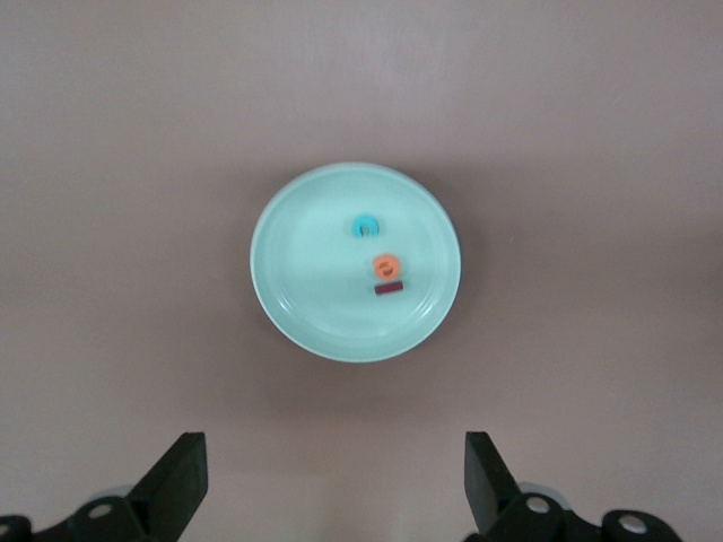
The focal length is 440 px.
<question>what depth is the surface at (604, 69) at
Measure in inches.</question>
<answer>14.5 in</answer>
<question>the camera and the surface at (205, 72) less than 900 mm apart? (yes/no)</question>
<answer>yes</answer>
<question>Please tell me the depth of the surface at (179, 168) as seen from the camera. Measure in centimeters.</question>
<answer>40.9 cm</answer>
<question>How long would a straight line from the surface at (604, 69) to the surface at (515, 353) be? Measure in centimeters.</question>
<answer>28.2 cm</answer>
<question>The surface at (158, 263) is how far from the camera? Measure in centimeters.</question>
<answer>44.4 cm</answer>
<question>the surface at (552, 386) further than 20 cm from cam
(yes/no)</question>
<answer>yes</answer>
